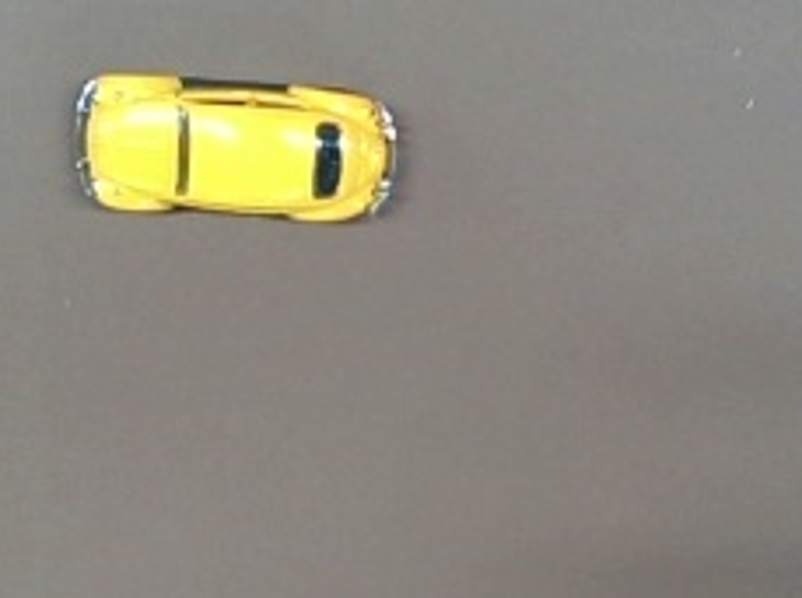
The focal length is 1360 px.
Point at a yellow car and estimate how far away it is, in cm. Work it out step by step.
Pixel: (166, 141)
Edges: (80, 139), (394, 156)
Span in pixels = √((394 − 80)² + (156 − 139)²) = 314 px
Physical span ≈ 11.0 cm
Distance = focal length × physical span / span in pixels = 1360 × 11.0 / 314 = 47.6 cm
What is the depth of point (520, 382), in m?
0.518
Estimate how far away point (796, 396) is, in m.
0.518
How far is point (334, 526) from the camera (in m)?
0.536
